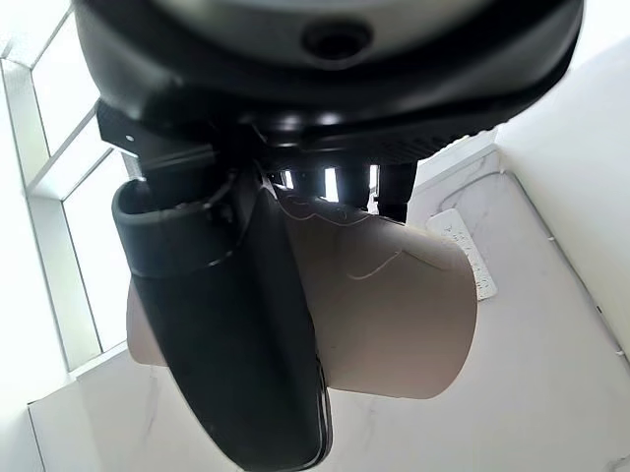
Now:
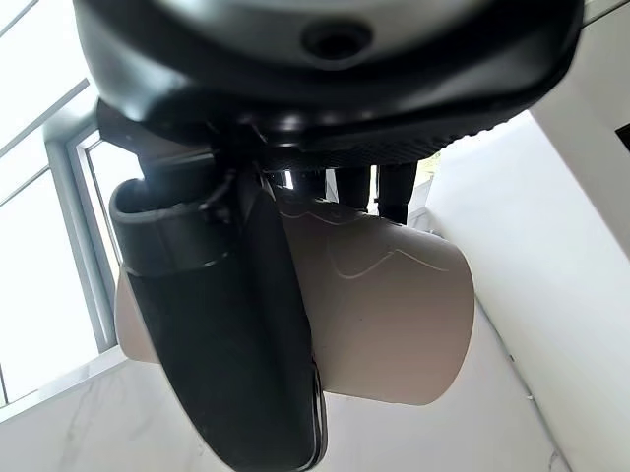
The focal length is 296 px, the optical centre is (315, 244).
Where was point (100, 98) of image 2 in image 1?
on the gripper
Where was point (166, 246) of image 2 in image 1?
on the gripper
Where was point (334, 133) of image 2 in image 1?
on the gripper
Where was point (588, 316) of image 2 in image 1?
out of view
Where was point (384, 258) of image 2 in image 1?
moved
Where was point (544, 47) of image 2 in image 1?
on the gripper
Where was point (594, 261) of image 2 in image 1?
out of view
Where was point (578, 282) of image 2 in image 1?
out of view
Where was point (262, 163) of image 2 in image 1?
on the gripper
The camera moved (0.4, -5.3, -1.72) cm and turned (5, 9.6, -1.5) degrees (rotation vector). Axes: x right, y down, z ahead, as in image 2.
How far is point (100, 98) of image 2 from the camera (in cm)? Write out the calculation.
Match in image 1: it moves with the camera, so can't triangulate
Estimated depth ≈ 5.6 cm
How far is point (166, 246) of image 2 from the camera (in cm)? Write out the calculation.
Match in image 1: it moves with the camera, so can't triangulate
Estimated depth ≈ 6.3 cm
